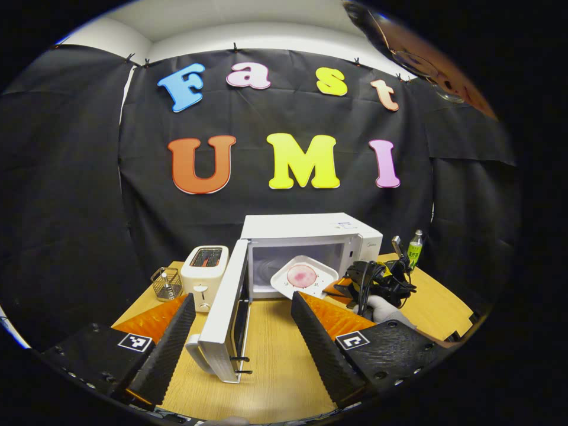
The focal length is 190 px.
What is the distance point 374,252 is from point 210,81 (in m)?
1.045

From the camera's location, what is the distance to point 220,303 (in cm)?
20.8

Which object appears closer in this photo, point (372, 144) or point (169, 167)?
point (169, 167)

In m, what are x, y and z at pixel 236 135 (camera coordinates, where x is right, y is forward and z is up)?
(-0.194, 0.743, 0.388)

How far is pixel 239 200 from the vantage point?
30.95 inches

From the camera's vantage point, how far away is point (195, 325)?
14.65 inches

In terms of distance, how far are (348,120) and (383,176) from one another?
35.9 cm

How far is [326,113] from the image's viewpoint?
2.654ft

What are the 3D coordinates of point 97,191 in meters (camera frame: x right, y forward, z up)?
(-0.728, 0.471, 0.104)

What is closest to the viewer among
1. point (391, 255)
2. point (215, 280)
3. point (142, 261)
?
point (215, 280)

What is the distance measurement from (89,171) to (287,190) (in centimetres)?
86.6

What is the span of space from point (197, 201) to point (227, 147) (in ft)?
0.969

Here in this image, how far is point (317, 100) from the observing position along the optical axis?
0.785m

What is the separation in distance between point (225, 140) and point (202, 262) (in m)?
0.582

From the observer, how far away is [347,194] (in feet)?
2.856

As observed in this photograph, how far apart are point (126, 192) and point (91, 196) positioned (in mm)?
187

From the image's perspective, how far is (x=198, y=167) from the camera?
2.372 ft

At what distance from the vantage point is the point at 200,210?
747 millimetres

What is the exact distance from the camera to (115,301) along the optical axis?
0.516 meters

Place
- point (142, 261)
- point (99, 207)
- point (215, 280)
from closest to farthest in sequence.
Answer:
1. point (215, 280)
2. point (99, 207)
3. point (142, 261)

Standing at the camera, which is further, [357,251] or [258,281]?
[258,281]

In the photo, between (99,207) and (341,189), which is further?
(341,189)

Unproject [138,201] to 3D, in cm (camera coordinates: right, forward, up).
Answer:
(-64.5, 66.2, 6.4)
